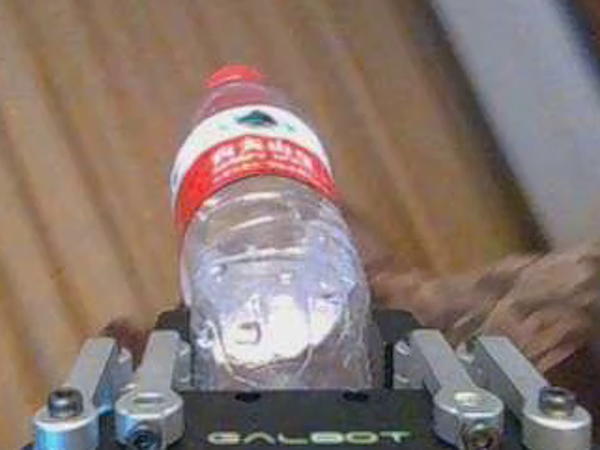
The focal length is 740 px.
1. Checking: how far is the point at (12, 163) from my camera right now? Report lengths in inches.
~69.0 in
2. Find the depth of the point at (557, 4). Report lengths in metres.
~1.880 m
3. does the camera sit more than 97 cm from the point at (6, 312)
Yes
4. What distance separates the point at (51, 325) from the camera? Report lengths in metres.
~1.730 m
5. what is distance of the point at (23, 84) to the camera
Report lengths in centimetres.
~180.4 cm
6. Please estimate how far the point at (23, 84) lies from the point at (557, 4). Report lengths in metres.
~1.379 m
